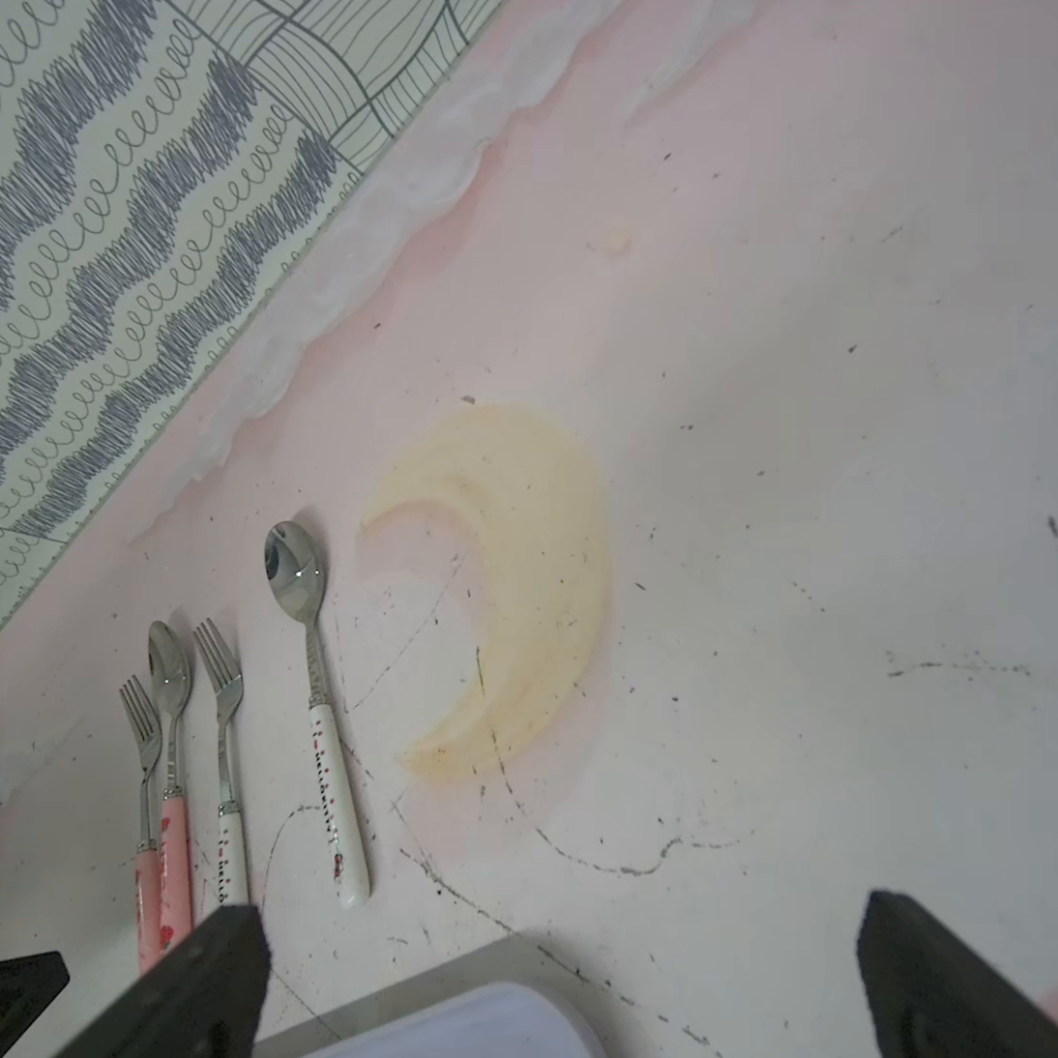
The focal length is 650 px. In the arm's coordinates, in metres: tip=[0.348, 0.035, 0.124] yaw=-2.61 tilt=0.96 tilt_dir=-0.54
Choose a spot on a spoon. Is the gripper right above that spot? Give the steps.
Spoon: pixel (296, 573)
Spot straight below the gripper: (783, 877)
Error right in the picture: about -0.222 m
Error up in the picture: about 0.119 m
Picture right, in the arm's axes = (cos(yaw), sin(yaw)) = (cos(-2.61), sin(-2.61)) = (-0.862, -0.507)
Picture up, in the arm's axes = (-sin(yaw), cos(yaw)) = (0.507, -0.862)
Move = error right * picture right + error up * picture up = -0.222 * (-0.862, -0.507) + 0.119 * (0.507, -0.862) = (0.252, 0.010) m
Target = tip + move = (0.348, 0.035) + (0.252, 0.010) = (0.600, 0.045) m
Length of the move = sqrt(0.252^2 + 0.010^2) = 0.252 m
Lined up (within 0.02 m)? 0.252 >= 0.02, so no
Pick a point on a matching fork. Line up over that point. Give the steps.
Matching fork: pixel (219, 659)
Spot straight below the gripper: (783, 877)
Error right in the picture: about -0.305 m
Error up in the picture: about 0.090 m
Picture right, in the arm's axes = (cos(yaw), sin(yaw)) = (cos(-2.61), sin(-2.61)) = (-0.862, -0.507)
Picture up, in the arm's axes = (-sin(yaw), cos(yaw)) = (0.507, -0.862)
Move = error right * picture right + error up * picture up = -0.305 * (-0.862, -0.507) + 0.090 * (0.507, -0.862) = (0.309, 0.077) m
Target = tip + move = (0.348, 0.035) + (0.309, 0.077) = (0.657, 0.112) m
Length of the move = sqrt(0.309^2 + 0.077^2) = 0.318 m
Lined up already (within 0.02 m)? 0.318 >= 0.02, so no
